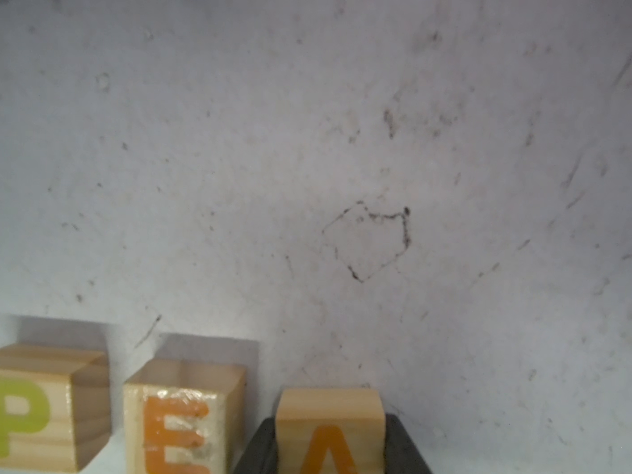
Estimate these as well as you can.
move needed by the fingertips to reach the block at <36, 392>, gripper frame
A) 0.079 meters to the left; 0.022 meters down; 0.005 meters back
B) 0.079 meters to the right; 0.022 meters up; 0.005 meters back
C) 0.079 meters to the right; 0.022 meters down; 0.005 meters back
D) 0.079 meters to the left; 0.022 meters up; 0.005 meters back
D) 0.079 meters to the left; 0.022 meters up; 0.005 meters back
